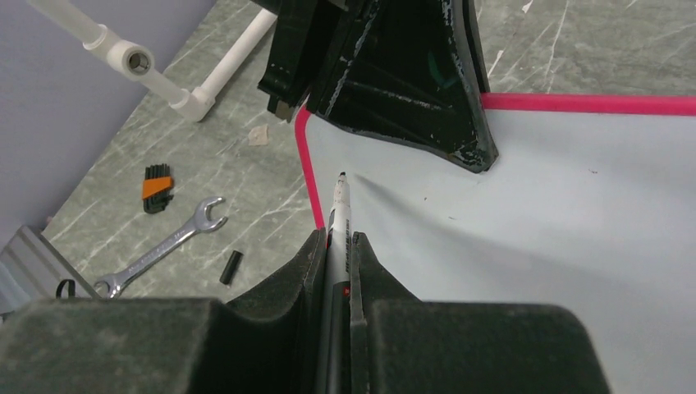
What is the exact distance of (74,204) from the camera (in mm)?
566

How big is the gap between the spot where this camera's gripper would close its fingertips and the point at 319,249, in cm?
3.0

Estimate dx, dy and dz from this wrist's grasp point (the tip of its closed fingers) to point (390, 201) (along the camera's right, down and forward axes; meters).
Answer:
(0.026, -0.015, 0.051)

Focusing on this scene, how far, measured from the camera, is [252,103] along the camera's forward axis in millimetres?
530

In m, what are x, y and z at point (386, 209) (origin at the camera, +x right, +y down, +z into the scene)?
(0.019, 0.008, 0.204)

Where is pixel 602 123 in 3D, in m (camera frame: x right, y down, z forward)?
(0.101, -0.029, 0.144)

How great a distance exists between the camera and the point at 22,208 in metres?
0.563

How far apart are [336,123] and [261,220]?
1.088ft

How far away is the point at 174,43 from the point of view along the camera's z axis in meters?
0.634

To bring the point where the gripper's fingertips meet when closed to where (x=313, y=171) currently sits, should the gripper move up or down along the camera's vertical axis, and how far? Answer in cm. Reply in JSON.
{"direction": "up", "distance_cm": 3.3}

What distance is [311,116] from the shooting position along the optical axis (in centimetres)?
18.6

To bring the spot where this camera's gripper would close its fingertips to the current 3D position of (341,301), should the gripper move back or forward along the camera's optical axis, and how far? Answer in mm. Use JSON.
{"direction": "back", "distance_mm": 48}

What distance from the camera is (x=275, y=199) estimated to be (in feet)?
1.512

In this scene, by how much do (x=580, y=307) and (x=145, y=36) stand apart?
2.307ft

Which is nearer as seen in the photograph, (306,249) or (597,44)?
(306,249)

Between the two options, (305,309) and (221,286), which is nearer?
(305,309)

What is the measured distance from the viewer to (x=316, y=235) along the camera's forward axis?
0.137m

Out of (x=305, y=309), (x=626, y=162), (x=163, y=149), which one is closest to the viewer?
(x=305, y=309)

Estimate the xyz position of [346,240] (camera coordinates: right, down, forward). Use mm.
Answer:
(-3, 17, 132)

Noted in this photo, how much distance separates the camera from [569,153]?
6.15 inches

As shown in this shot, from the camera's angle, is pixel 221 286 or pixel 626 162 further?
pixel 221 286

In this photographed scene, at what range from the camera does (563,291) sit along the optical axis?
19.3 cm

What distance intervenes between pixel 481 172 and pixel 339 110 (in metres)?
0.079

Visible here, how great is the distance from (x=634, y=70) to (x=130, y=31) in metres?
0.709

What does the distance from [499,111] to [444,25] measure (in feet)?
0.175

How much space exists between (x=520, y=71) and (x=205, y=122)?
17.52 inches

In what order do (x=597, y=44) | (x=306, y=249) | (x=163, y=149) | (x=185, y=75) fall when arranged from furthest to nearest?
(x=185, y=75) > (x=163, y=149) > (x=597, y=44) > (x=306, y=249)
